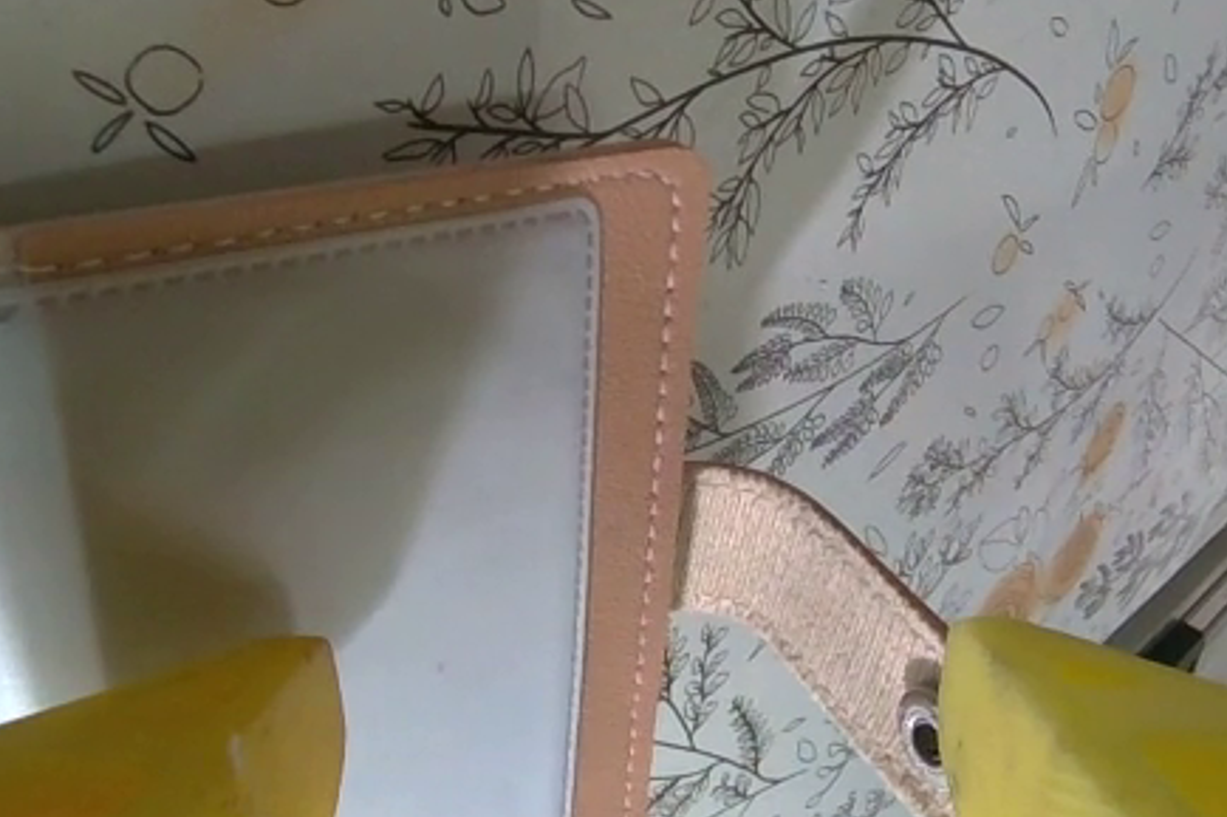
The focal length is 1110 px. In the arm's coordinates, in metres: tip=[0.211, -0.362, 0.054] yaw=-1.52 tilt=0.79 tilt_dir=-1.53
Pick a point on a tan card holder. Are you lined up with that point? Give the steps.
Tan card holder: pixel (640, 450)
Spot straight below the gripper: (479, 562)
Error right in the picture ~ 0.018 m
Error up in the picture ~ 0.006 m
Picture right, in the arm's axes = (cos(yaw), sin(yaw)) = (cos(-1.52), sin(-1.52)) = (0.051, -0.999)
Picture up, in the arm's axes = (-sin(yaw), cos(yaw)) = (0.999, 0.051)
Move = error right * picture right + error up * picture up = 0.018 * (0.051, -0.999) + 0.006 * (0.999, 0.051) = (0.007, -0.018) m
Target = tip + move = (0.211, -0.362) + (0.007, -0.018) = (0.218, -0.380) m
Distance to move = sqrt(0.007**2 + (-0.018)**2) = 0.019 m
Lined up (within 0.02 m)? 0.019 < 0.02, so yes
